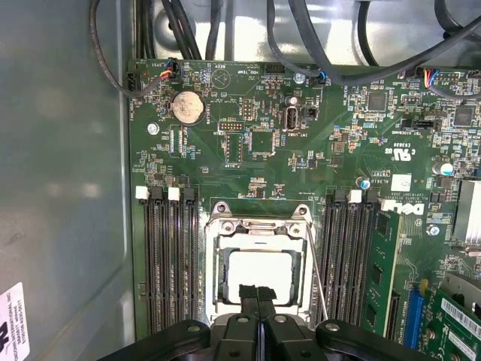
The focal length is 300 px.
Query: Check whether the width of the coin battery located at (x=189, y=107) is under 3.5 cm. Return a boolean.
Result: True
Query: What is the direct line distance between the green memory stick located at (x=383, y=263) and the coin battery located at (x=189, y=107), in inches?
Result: About 6.3 in.
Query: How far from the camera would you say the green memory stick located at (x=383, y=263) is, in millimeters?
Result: About 189 mm.
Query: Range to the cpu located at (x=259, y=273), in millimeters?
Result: About 206 mm.
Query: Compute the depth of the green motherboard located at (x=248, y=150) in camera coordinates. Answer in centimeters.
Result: About 20.1 cm.
